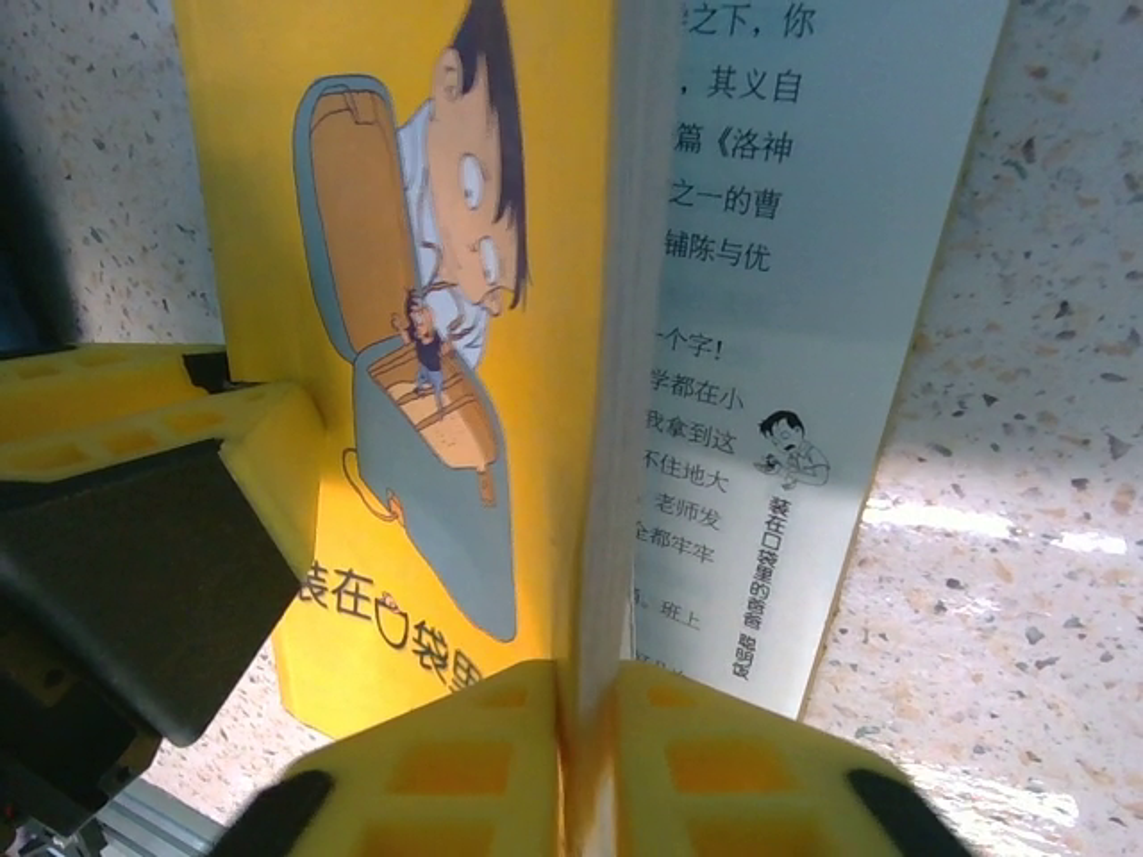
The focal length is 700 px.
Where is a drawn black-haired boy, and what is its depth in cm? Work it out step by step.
Location: (799, 459)
Opposite edges: (762, 420), (804, 482)
Span in pixels = sqrt((804 - 762)^2 + (482 - 420)^2) = 75 px
Actual span: about 1.3 cm
Distance from the camera = focal length * actual span / span in pixels = 700 * 1.3 / 75 = 12.1 cm
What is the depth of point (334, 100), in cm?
12.2
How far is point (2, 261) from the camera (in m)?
0.21
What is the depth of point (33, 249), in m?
0.21
